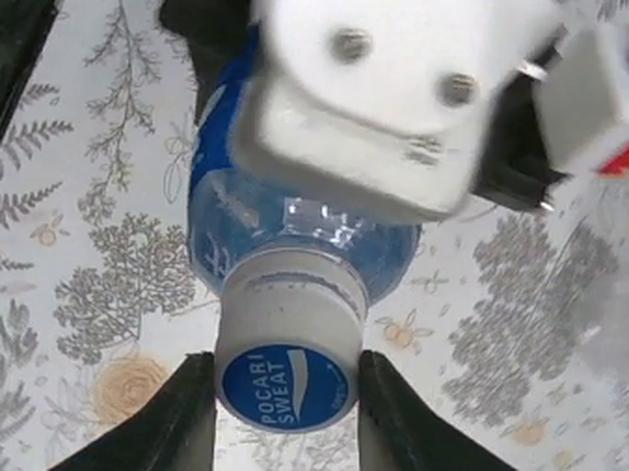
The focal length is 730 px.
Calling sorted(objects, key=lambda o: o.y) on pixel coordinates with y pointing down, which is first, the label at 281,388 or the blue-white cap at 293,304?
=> the blue-white cap
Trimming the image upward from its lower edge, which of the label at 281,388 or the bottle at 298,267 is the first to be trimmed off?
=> the label
